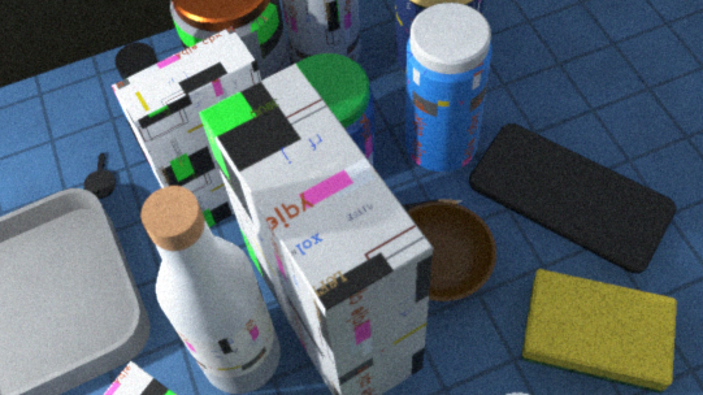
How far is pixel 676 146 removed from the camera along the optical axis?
2.287 ft

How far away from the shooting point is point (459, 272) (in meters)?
0.65

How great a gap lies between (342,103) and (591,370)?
0.26 meters

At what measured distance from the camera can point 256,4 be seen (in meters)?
0.63

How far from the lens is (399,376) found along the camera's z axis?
595 millimetres

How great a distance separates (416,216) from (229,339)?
20.2 cm

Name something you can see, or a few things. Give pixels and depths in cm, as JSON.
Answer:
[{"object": "bowl", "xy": [455, 248], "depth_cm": 65.6}, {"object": "jar", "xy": [446, 85], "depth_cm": 58.3}, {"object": "sponge", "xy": [600, 330], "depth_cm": 59.8}, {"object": "key", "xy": [100, 181], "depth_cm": 70.2}]

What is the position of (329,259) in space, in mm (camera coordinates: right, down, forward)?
(-12, 32, 433)

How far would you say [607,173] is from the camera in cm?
67.8

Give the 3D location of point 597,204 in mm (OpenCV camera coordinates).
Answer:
(197, 5, 665)

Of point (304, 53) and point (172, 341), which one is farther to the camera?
point (304, 53)

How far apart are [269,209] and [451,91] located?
201mm

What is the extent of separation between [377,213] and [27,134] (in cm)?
42.8

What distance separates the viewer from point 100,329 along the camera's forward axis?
0.64 metres

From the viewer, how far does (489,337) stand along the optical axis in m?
0.62

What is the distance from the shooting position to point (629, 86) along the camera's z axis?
2.391 feet
